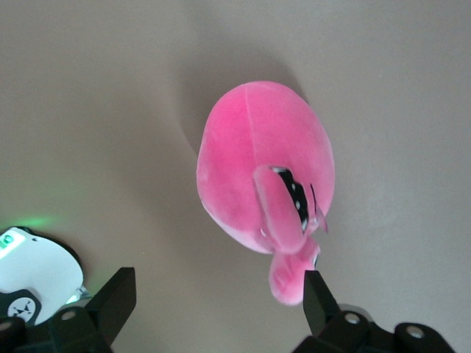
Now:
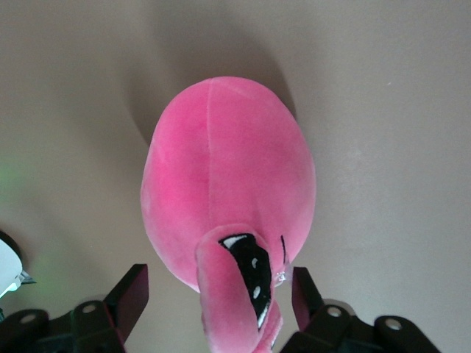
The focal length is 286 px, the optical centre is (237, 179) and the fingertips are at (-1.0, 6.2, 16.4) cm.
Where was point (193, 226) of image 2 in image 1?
[244, 176]
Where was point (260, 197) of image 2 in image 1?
[291, 153]
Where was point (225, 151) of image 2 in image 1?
[262, 124]
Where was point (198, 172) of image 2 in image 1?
[244, 141]
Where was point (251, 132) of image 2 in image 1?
[279, 111]
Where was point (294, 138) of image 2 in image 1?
[311, 116]
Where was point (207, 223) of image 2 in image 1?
[256, 165]
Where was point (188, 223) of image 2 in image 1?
[241, 176]
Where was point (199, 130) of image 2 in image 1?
[241, 114]
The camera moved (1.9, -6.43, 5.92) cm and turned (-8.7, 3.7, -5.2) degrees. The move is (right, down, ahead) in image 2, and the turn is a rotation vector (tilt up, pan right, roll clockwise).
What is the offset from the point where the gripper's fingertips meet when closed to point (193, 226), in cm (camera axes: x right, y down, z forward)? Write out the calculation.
In image 1: (244, 176)
Lens distortion: small
Without the rotation = (244, 176) rotated by (8.7, -3.7, 5.2) degrees = (228, 132)
Shift in y = 132 - 226 = -94 px
Pixels from centre = 132 - 179 = -47 px
Depth = (focal length × move down - pixels from centre × move ahead) / shift = (286 × (-6.43) - (-47) × 5.92) / (-94) = (-1838.98 - (-278.24)) / (-94) = -1560.74 / (-94) = 16.6 cm
Right of the camera = (x - centre x) × depth / focal length = (193 - 237) × 16.6 / 286 = -2.6 cm
Down from the camera = (y - centre y) × depth / focal length = (226 - 179) × 16.6 / 286 = 2.7 cm
Offset = (right, down, depth) - fingertips = (-2.6, 2.7, 16.6) - (-1.0, 6.2, 16.4) = (-1.6, -3.5, 0.2) cm
Would the fingertips close on that exact spot? no
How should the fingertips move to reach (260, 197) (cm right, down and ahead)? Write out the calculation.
In image 1: (291, 153)
Lens distortion: small
Without the rotation = (291, 153) rotated by (8.7, -3.7, 5.2) degrees = (277, 113)
Shift in y = 113 - 197 = -84 px
Pixels from centre = 113 - 179 = -66 px
Depth = (focal length × move down - pixels from centre × move ahead) / shift = (286 × (-6.43) - (-66) × 5.92) / (-84) = (-1838.98 - (-390.72)) / (-84) = -1448.26 / (-84) = 17.2 cm
Right of the camera = (x - centre x) × depth / focal length = (260 - 237) × 17.2 / 286 = 1.4 cm
Down from the camera = (y - centre y) × depth / focal length = (197 - 179) × 17.2 / 286 = 1.1 cm
Offset = (right, down, depth) - fingertips = (1.4, 1.1, 17.2) - (-1.0, 6.2, 16.4) = (2.4, -5.1, 0.8) cm
Would the fingertips close on that exact spot? no
